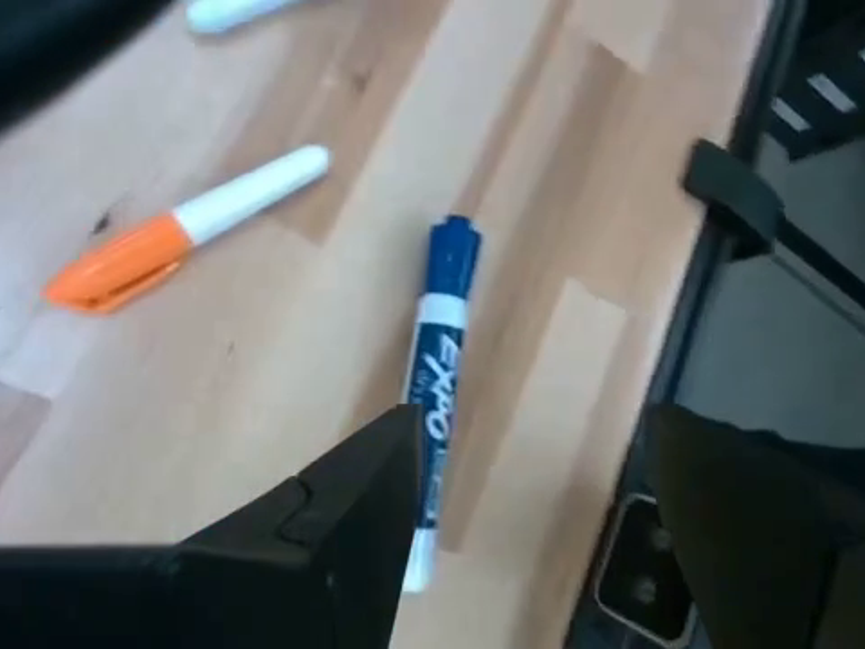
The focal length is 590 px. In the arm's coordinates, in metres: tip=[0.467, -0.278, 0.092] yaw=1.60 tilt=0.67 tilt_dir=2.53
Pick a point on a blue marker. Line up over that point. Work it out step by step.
Blue marker: pixel (438, 368)
Going straight down, the gripper lands at: (396, 432)
Offset right in the image: about 0.010 m
Offset up in the image: about 0.020 m
Image right, in the arm's axes = (cos(yaw), sin(yaw)) = (cos(1.60), sin(1.60)) = (-0.029, 1.000)
Image up, in the arm's axes = (-sin(yaw), cos(yaw)) = (-1.000, -0.029)
Move = offset right * image right + offset up * image up = 0.010 * (-0.029, 1.000) + 0.020 * (-1.000, -0.029) = (-0.020, 0.009) m
Goal = tip + move = (0.467, -0.278) + (-0.020, 0.009) = (0.447, -0.269) m
Distance to move = sqrt((-0.020)^2 + 0.009^2) = 0.022 m
Lined up to begin with (within 0.02 m)? 0.022 >= 0.02, so no
